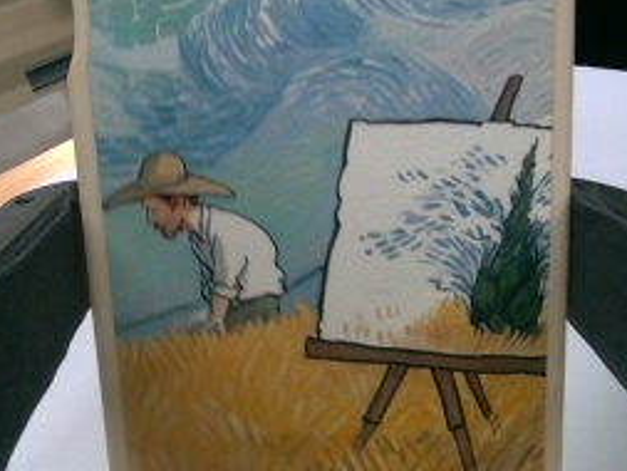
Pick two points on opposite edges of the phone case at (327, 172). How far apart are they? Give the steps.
True span ≈ 7.3 cm
Endpoints: (80, 172), (568, 172)
Apparent span = 568 - 80 = 488 px
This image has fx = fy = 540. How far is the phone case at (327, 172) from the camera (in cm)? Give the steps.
Depth = focal length × true span / apparent span = 540 × 7.3 / 488 = 8.1 cm
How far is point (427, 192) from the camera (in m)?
0.079
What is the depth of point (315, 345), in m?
0.080
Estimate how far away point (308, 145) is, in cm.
8.0
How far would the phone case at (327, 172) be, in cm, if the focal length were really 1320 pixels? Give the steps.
Depth = focal length × true span / apparent span = 1320 × 7.3 / 488 = 19.7 cm
